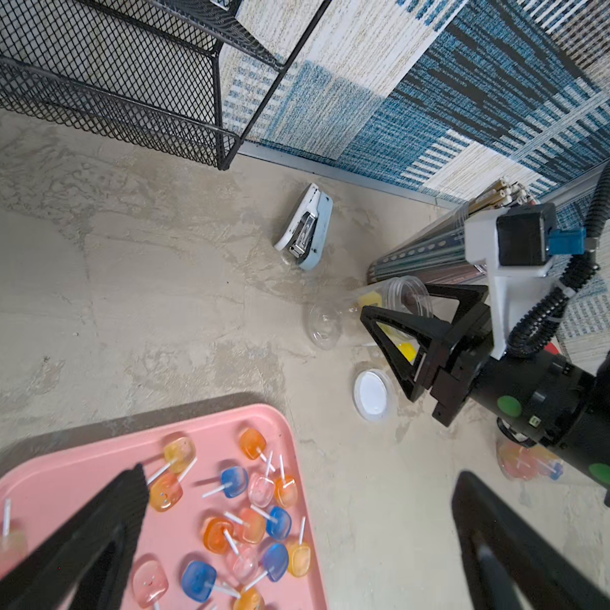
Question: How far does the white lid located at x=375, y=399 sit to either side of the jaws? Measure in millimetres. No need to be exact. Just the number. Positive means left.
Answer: -84

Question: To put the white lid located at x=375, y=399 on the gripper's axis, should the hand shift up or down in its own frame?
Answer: down

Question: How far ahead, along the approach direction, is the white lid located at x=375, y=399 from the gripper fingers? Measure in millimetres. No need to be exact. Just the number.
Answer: 232

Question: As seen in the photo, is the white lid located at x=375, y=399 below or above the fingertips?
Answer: above

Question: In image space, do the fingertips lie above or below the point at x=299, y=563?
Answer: above

